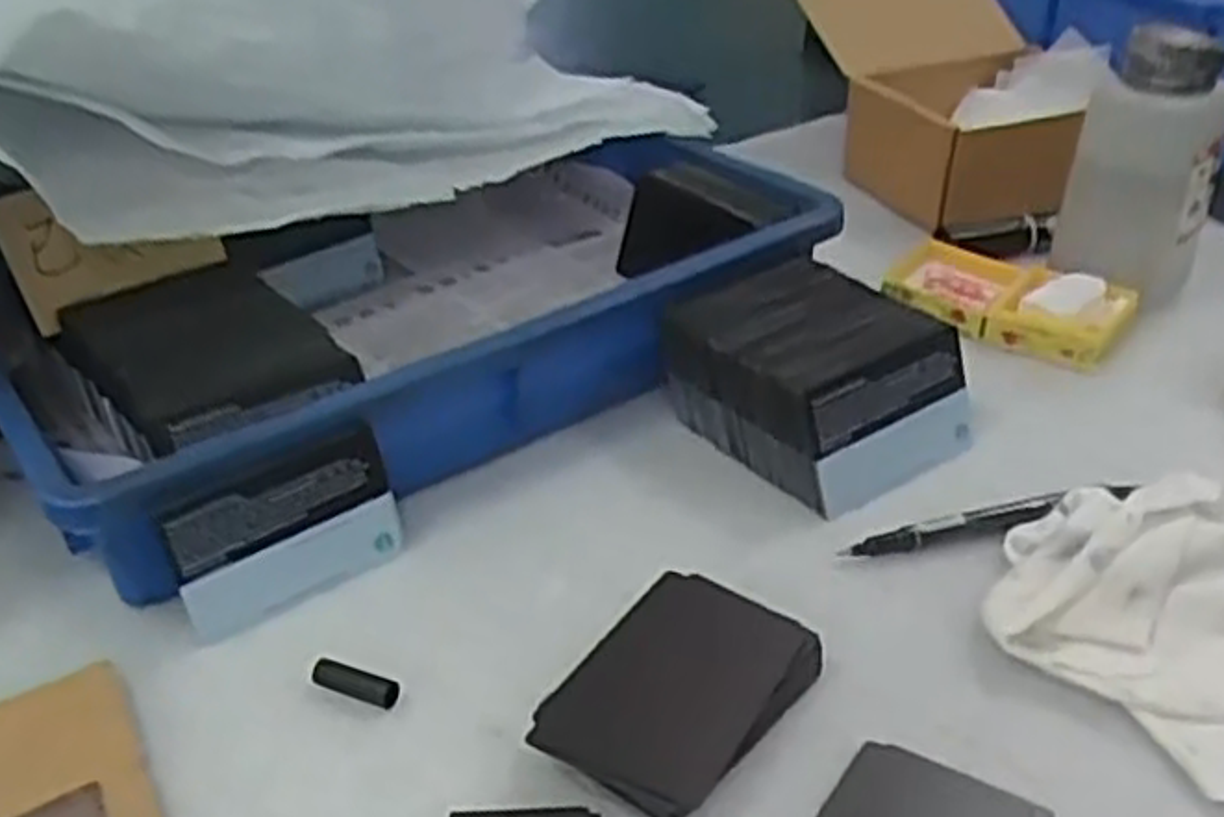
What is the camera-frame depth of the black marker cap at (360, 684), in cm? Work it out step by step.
Edges: (313, 667), (398, 698)
Actual span across the view ≈ 3.1 cm
Apparent span = √((398 - 313)² + (698 - 667)²) = 90 px
Focal length ≈ 1200 px
Distance = focal length · actual span / apparent span = 1200 · 3.1 / 90 = 41.3 cm
